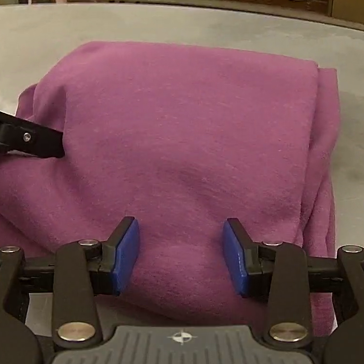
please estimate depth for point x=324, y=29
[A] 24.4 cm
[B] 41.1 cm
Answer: [B]
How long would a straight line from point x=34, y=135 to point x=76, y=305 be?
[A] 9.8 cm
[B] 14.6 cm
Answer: [B]
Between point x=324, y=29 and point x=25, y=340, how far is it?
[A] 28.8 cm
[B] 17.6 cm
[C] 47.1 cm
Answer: [C]
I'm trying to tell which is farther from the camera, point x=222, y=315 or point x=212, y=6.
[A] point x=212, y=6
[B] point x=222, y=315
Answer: [A]
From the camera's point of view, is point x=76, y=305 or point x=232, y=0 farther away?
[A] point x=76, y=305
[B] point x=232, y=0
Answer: [B]
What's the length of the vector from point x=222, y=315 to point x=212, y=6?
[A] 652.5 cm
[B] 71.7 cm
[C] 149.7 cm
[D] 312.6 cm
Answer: [C]
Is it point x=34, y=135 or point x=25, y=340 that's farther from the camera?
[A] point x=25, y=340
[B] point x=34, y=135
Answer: [B]
